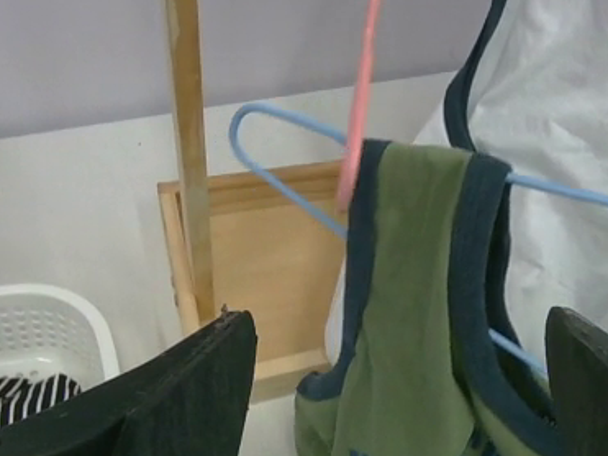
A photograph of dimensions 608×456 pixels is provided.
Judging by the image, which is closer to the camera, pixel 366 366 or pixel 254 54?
pixel 366 366

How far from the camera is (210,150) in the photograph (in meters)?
0.791

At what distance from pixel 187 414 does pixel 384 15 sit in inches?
31.01

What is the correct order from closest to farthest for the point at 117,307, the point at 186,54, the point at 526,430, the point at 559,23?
1. the point at 526,430
2. the point at 186,54
3. the point at 559,23
4. the point at 117,307

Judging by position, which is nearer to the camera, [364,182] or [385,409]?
[364,182]

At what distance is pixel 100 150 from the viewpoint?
0.777 m

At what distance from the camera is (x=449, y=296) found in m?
0.287

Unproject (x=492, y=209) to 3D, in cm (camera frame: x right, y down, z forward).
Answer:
(7.9, -0.8, 26.0)

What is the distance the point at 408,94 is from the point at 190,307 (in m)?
0.458

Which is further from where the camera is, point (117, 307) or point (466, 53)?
point (466, 53)

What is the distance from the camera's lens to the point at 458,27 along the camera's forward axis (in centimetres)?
87.5

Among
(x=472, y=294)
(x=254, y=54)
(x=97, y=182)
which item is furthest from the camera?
(x=254, y=54)

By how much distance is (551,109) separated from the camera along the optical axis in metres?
0.537

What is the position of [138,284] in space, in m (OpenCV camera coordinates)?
(-0.163, 0.057, 0.668)

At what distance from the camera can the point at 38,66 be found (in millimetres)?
730

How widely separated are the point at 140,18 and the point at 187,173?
0.324 metres

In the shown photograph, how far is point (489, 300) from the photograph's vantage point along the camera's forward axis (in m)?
0.293

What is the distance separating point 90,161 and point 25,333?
0.810ft

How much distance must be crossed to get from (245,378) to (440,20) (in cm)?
80.4

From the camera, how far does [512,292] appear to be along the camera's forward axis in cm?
54.5

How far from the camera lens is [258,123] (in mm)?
824

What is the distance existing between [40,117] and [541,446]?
67.3 centimetres

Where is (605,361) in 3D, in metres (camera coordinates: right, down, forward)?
(0.050, 0.022, 0.100)
